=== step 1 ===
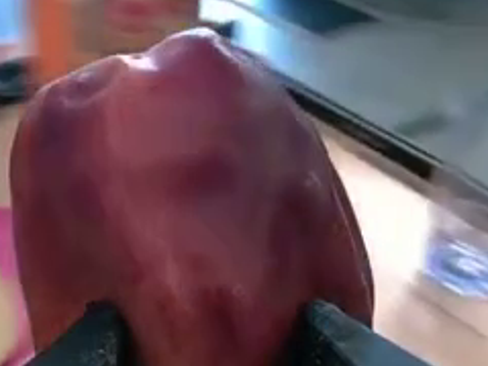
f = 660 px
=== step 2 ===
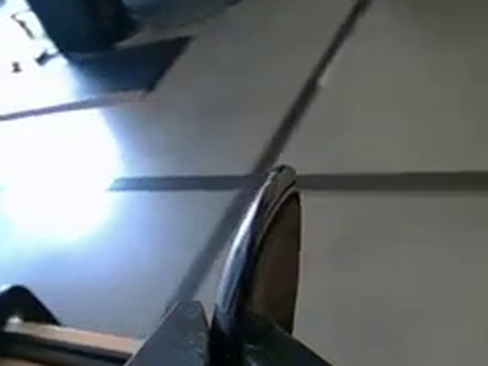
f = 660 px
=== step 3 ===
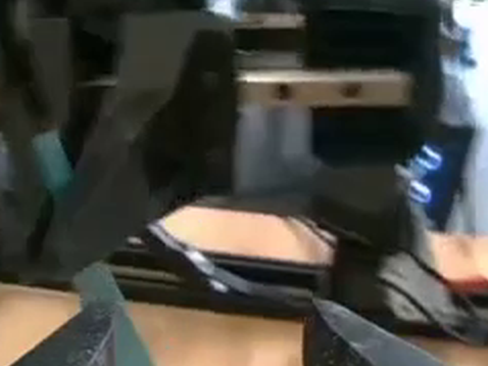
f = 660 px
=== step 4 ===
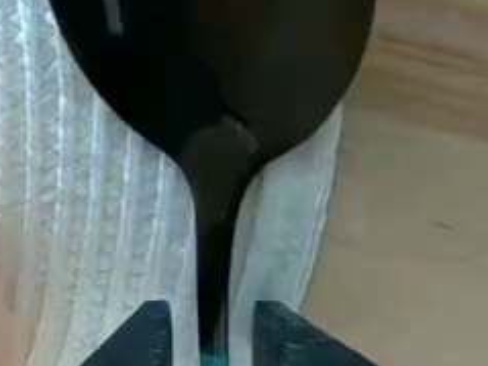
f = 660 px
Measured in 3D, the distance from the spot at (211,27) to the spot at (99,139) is 3 cm.
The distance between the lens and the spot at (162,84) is 11 cm.
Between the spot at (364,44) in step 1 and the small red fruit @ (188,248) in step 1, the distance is 316 cm.
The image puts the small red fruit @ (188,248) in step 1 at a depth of 10 cm.
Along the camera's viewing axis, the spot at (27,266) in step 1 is 11 cm out.
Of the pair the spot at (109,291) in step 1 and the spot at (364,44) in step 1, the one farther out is the spot at (364,44) in step 1.
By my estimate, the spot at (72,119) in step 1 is 10 cm from the camera.
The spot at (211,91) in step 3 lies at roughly 18 cm from the camera.
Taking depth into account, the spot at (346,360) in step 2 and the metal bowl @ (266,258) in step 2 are 147 cm apart.
